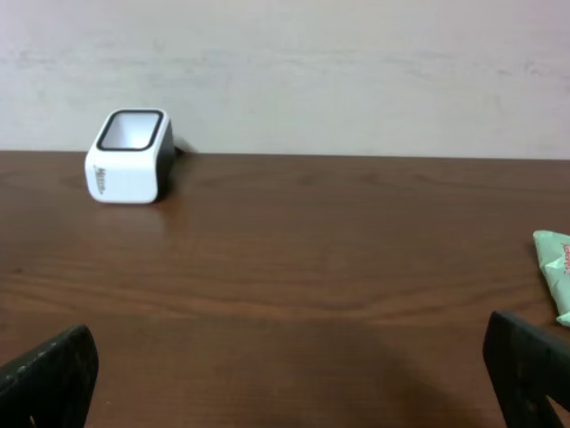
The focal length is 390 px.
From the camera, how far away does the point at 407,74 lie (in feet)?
1.806

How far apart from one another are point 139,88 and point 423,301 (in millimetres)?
477

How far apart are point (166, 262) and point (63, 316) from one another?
101 millimetres

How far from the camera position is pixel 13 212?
46.4 centimetres

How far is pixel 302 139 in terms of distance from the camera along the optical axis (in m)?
0.605

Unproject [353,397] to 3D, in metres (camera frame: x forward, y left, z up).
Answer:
(0.262, -0.046, -0.125)

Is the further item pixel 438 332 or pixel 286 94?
pixel 286 94

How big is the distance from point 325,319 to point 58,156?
51.9cm

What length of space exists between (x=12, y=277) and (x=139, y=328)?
0.154 m

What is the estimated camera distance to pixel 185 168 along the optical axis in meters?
0.573

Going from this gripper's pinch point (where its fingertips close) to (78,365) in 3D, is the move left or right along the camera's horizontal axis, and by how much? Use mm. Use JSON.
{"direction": "left", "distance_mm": 45}

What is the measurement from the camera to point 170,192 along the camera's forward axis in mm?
510

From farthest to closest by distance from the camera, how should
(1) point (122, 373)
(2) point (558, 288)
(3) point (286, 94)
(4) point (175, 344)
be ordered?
1. (3) point (286, 94)
2. (2) point (558, 288)
3. (4) point (175, 344)
4. (1) point (122, 373)

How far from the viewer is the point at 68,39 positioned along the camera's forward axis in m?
0.523

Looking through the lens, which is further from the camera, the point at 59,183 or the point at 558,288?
the point at 59,183

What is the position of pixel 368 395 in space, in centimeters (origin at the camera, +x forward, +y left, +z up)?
(26.3, -5.7, -12.4)

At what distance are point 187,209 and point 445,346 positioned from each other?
318 mm

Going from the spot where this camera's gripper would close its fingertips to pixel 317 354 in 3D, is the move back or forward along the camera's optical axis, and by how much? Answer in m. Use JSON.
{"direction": "forward", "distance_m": 0.197}

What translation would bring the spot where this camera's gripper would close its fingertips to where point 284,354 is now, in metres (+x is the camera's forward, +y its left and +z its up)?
(0.197, -0.001, -0.072)

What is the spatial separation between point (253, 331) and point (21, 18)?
20.64 inches

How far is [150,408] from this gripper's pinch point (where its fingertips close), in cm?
20.5

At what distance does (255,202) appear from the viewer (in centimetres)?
48.6

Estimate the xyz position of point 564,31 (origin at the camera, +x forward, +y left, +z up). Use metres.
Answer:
(0.520, -0.380, 0.248)

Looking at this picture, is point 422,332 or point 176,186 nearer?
point 422,332

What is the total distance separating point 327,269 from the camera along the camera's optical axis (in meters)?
0.377

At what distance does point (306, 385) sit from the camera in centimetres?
26.9

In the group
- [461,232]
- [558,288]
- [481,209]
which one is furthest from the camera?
[481,209]
